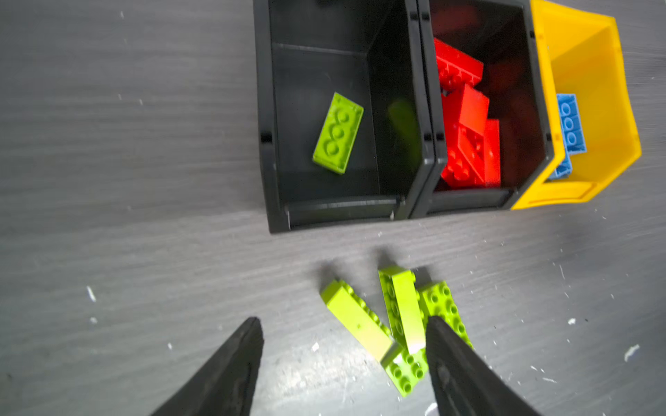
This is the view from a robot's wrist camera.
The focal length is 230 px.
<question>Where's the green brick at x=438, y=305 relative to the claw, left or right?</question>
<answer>right</answer>
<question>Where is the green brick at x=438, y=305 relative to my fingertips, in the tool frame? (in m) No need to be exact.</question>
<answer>0.09 to the right / 0.09 down / 0.09 forward</answer>
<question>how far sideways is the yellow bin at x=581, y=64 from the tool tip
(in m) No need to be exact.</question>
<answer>0.28 to the right</answer>
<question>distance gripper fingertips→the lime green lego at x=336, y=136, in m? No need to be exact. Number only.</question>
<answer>0.17</answer>
